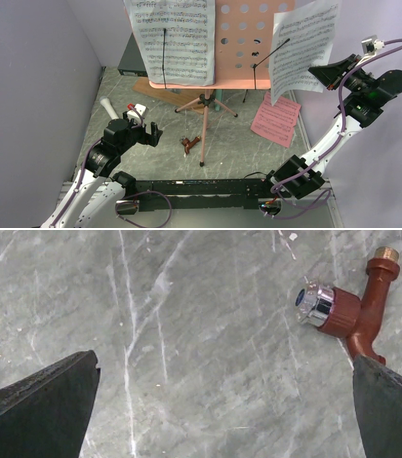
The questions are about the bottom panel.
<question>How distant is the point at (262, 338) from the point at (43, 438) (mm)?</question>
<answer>Approximately 265 mm.</answer>
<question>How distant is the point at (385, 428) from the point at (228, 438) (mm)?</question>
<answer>Approximately 241 mm.</answer>
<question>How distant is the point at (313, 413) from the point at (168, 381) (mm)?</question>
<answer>Approximately 118 mm.</answer>
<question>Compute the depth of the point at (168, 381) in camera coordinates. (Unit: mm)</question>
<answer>Approximately 356 mm.</answer>
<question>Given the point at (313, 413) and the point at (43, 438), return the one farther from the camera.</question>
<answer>The point at (313, 413).</answer>
